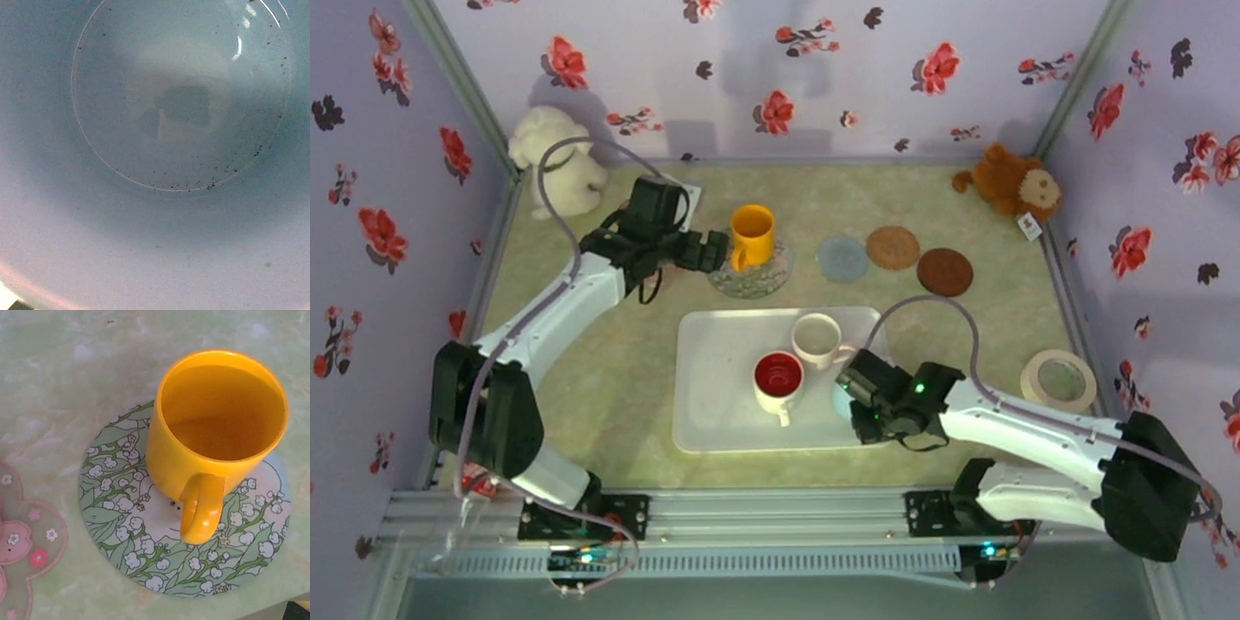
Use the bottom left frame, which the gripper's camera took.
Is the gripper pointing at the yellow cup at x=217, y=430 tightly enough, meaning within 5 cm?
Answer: nope
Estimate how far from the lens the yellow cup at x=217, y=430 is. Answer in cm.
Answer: In camera coordinates, the yellow cup at x=217, y=430 has a depth of 29 cm.
